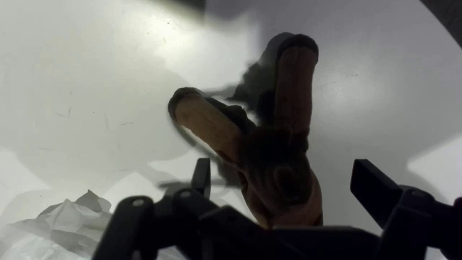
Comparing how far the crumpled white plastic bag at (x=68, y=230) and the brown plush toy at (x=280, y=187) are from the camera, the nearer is the brown plush toy.
